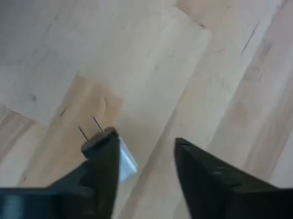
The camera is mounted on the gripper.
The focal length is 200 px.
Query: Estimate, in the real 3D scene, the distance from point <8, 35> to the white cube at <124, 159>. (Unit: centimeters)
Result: Close to 13cm.
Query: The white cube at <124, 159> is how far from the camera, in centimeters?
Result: Around 16cm.
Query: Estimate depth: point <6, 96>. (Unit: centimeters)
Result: I'd estimate 14cm.
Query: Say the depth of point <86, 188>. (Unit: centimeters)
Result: 5cm.
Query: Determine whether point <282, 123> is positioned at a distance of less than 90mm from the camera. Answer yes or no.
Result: No.
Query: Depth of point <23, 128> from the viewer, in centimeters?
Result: The depth is 14cm.
